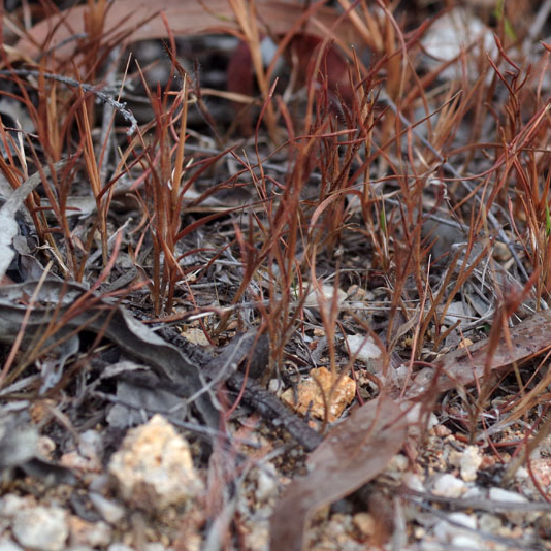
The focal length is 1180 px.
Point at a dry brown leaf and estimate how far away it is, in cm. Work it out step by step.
Position in the image: (181, 19)
Endpoints: (29, 31), (338, 15)
Size in the image = √((338 − 29)² + (31 − 15)²) = 309 px
Real size ≈ 10.0 cm
Depth = focal length × real size ÷ size in the image = 1180 × 10.0 ÷ 309 = 38.2 cm
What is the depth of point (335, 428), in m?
0.27
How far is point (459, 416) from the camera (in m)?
0.29
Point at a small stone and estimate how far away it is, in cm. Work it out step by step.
Position in the image: (155, 468)
Endpoints: (137, 427), (173, 509)
Size in the image = √((173 − 137)² + (509 − 427)²) = 90 px
Real size ≈ 1.9 cm
Depth = focal length × real size ÷ size in the image = 1180 × 1.9 ÷ 90 = 24.9 cm
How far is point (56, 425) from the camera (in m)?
0.27
